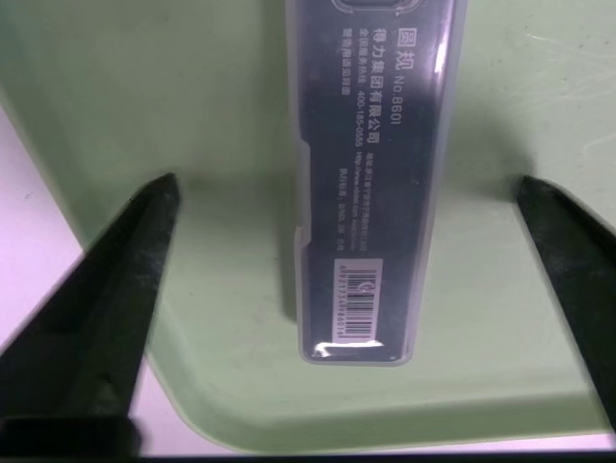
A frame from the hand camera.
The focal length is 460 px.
(1) Depth estimate for the barcode label, please. Answer in centimetres. Roughly is fine. Write numbers in words.
Solution: thirteen centimetres
